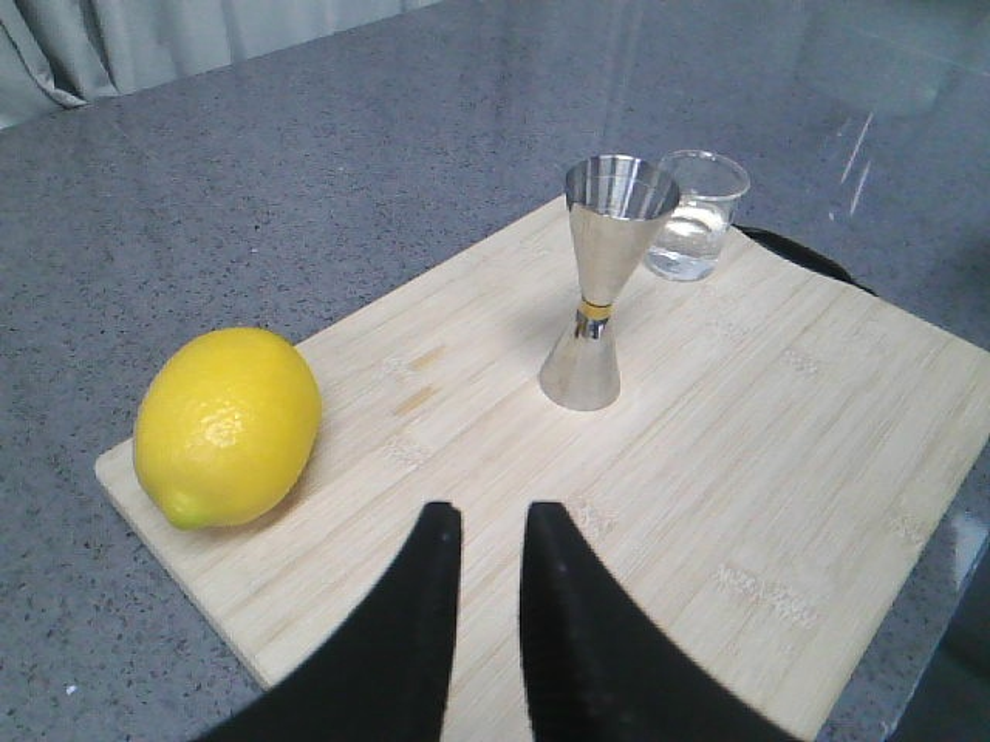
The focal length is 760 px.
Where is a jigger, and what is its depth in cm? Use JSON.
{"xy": [621, 197], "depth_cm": 31.8}
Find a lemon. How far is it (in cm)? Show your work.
Pixel: (228, 416)
Endpoints: (228, 328), (228, 524)
Size in the image = 524 - 328 = 196 px
True size ≈ 7.6 cm
Distance from the camera = focal length × true size / size in the image = 760 × 7.6 / 196 = 29.5 cm
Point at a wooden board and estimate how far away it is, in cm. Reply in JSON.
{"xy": [789, 441], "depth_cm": 36.6}
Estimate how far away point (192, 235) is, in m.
0.480
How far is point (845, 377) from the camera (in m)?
0.400
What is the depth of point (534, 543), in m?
0.098
